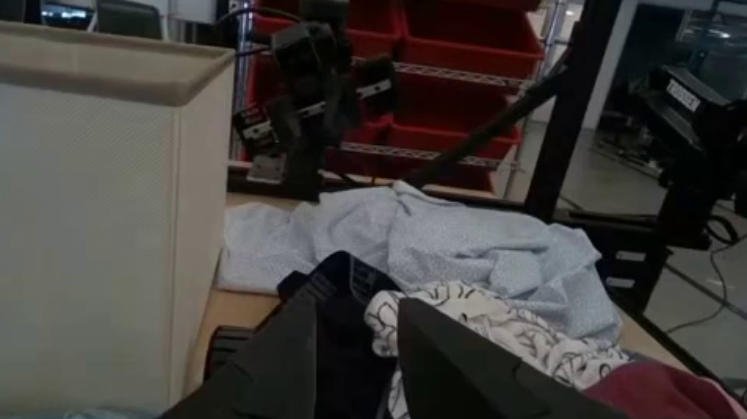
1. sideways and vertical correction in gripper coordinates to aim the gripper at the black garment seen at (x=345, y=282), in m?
Right: 0.014 metres; down: 0.128 metres
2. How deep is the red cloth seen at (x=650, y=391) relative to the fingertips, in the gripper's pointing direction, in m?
0.135 metres
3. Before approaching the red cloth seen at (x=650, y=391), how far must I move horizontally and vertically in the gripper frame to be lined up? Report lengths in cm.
Right: 17.4 centimetres; down: 12.1 centimetres
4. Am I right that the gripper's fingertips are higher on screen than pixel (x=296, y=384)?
Yes
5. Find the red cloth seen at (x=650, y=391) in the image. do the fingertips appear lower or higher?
Higher
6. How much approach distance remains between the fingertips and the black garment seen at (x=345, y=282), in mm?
291 millimetres
